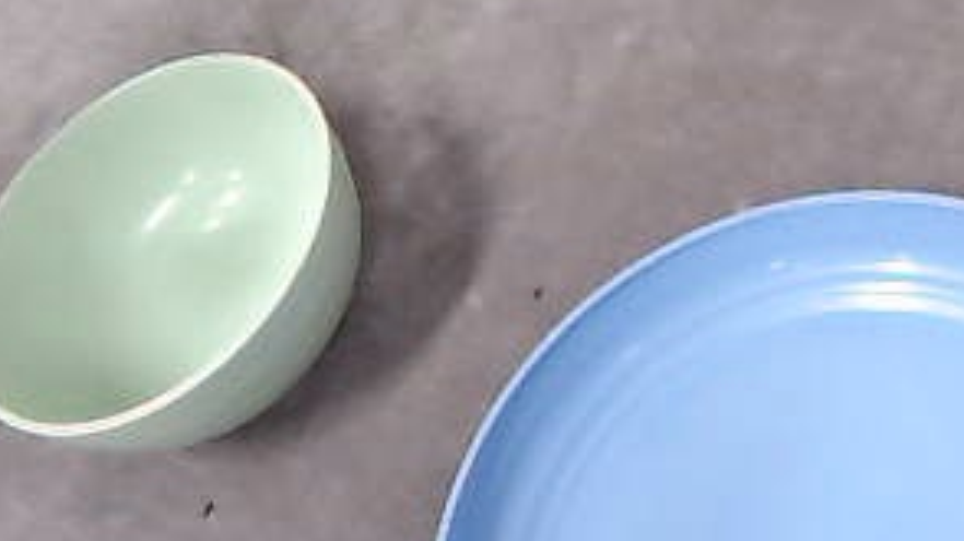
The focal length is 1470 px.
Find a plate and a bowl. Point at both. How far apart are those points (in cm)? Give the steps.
Plate: at (913, 457), depth ≈ 36.8 cm
Bowl: at (162, 267), depth ≈ 50.9 cm
Offset across the image ≈ 23.2 cm
Depth offset = 50.9 - 36.8 = 14.1 cm
Total distance = sqrt(offset across the image^2 + depth offset^2) = sqrt(23.2^2 + 14.1^2) = 27.1 cm
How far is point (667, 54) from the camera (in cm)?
47.2
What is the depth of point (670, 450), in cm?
38.9
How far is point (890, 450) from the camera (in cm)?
37.1
